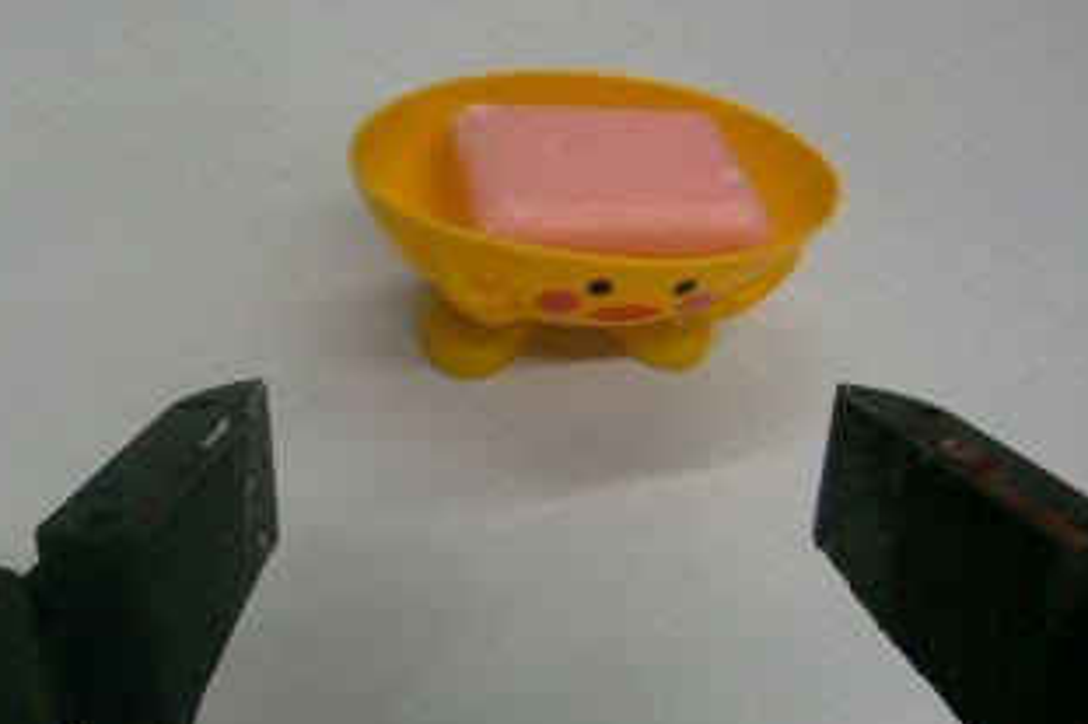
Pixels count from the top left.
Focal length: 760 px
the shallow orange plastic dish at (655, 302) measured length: 0.117m
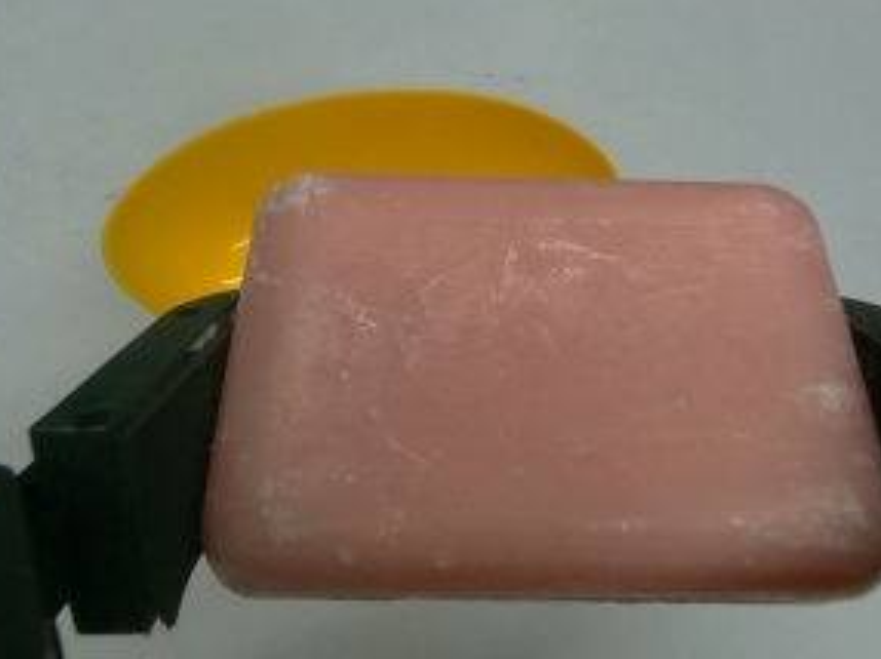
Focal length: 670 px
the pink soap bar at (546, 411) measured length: 0.072m
